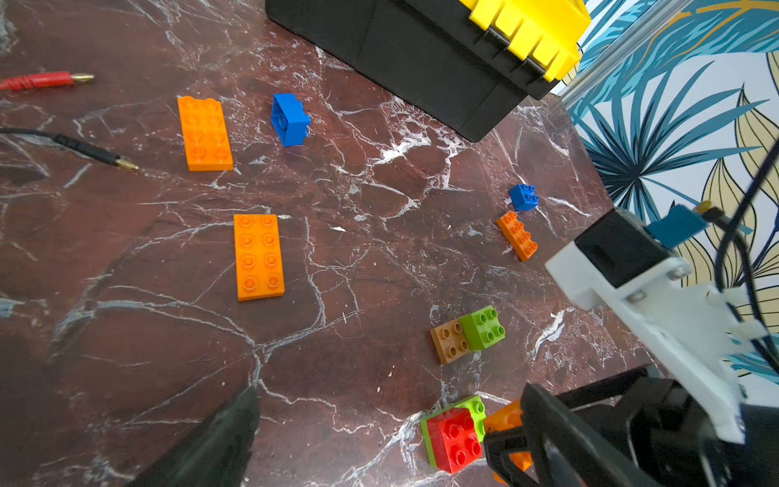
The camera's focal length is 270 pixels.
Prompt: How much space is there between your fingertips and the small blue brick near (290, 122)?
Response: About 235 mm.

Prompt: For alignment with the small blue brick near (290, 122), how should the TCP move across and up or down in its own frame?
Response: Left by 89 mm, up by 67 mm.

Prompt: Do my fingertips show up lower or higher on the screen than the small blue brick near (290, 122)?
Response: Lower.

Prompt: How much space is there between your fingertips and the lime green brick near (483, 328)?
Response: About 191 mm.

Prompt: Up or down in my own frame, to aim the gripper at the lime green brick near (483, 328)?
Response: Down.

